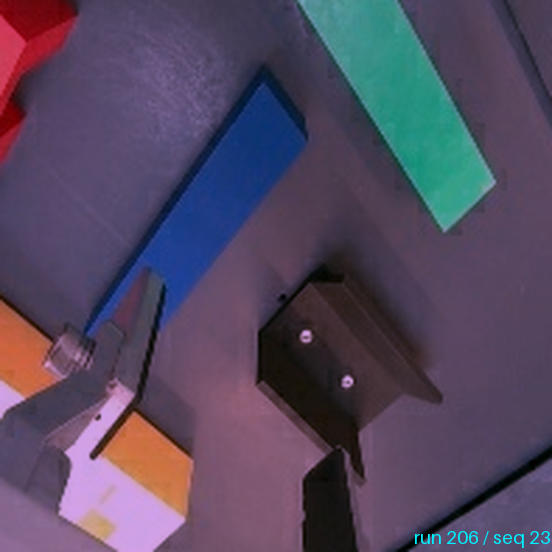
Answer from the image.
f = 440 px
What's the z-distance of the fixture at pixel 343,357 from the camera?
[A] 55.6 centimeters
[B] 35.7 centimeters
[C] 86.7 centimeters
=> B
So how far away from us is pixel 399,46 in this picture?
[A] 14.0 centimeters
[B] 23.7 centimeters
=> B
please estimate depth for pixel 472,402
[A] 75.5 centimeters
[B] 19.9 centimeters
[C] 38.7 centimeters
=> C
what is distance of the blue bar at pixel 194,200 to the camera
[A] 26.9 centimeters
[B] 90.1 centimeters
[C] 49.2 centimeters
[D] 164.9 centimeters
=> A
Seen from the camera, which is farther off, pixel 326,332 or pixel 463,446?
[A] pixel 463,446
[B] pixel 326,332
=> A
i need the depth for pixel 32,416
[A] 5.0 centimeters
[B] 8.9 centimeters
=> B
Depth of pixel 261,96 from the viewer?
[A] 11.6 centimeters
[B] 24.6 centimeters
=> B
